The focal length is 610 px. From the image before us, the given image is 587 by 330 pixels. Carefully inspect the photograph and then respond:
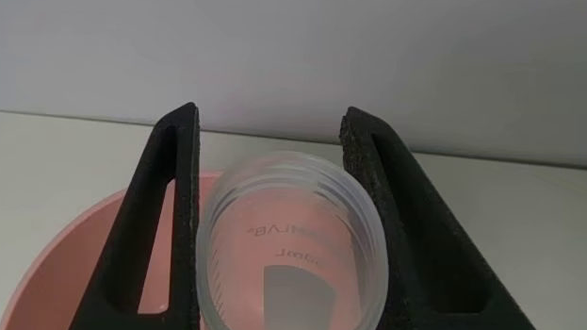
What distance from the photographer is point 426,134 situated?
0.335 metres

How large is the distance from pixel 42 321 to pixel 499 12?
0.704 feet

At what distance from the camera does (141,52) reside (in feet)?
0.893

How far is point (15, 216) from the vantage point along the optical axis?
29.6 cm

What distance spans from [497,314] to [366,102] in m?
0.233

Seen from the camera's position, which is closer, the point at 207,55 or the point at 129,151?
the point at 207,55

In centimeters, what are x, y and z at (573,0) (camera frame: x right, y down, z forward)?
(10.8, -6.4, 24.8)

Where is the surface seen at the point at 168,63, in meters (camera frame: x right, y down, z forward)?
(-0.060, -0.048, 0.281)

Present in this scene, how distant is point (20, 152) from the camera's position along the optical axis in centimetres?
31.2

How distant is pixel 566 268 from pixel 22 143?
290 millimetres

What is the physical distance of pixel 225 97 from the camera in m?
0.305

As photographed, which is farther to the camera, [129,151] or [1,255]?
[129,151]

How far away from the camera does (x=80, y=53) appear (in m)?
0.273

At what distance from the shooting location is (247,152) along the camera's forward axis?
334 millimetres

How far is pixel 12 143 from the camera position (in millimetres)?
314

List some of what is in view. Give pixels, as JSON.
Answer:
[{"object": "emptied clear tube", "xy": [292, 266]}]

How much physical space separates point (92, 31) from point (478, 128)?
0.659 ft
